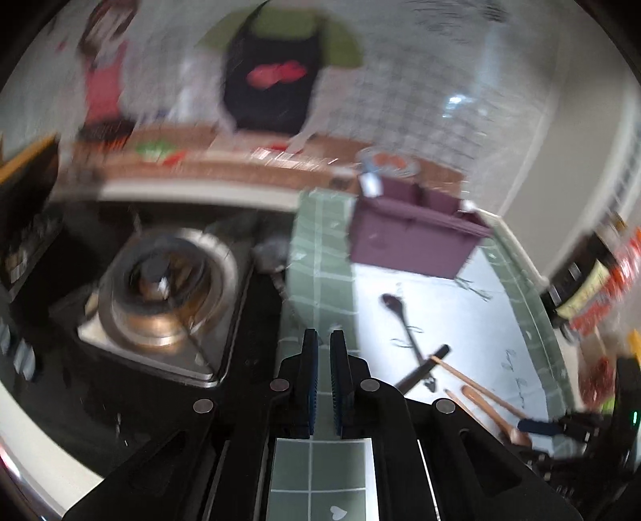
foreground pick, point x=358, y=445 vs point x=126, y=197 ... Point x=358, y=445
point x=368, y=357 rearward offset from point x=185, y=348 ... 0.044 m
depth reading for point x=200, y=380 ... 0.184 m
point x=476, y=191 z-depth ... 0.435 m
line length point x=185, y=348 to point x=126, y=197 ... 0.367 m
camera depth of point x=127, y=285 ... 0.201 m
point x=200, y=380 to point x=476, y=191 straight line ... 0.575 m
